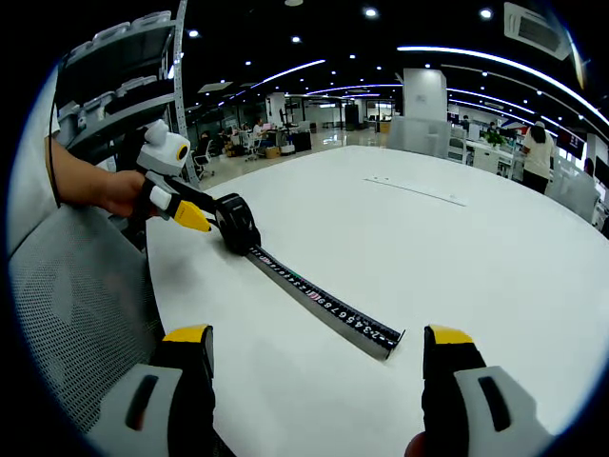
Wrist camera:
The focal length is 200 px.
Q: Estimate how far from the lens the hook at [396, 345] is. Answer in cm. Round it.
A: 15 cm
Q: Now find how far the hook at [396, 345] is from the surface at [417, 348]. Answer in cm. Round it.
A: 3 cm
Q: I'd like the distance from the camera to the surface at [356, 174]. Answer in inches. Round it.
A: 24 in
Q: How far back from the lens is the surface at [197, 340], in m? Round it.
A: 0.08 m
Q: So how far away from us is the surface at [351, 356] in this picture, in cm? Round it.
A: 16 cm
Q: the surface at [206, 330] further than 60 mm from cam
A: Yes
